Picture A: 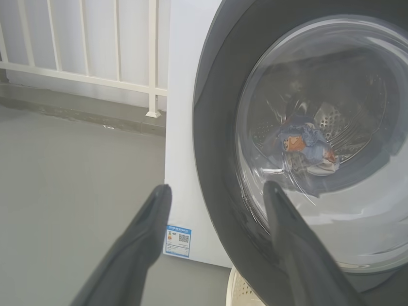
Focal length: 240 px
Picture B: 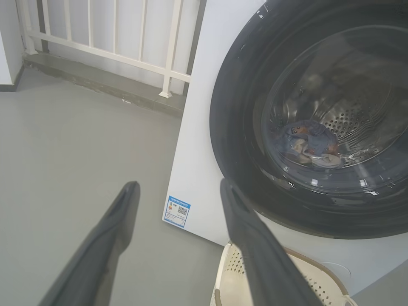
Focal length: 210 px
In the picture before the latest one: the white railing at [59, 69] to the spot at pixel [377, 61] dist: 157.5 centimetres
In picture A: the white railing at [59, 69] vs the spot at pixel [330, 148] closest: The spot at pixel [330, 148]
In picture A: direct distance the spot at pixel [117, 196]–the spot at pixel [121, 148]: 39.3 centimetres
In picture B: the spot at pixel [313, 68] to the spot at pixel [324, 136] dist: 16.3 centimetres
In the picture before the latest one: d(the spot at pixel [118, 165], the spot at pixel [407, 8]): 107.1 centimetres
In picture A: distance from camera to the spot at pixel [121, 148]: 124.0 centimetres
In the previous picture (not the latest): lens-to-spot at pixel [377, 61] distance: 38.1 centimetres
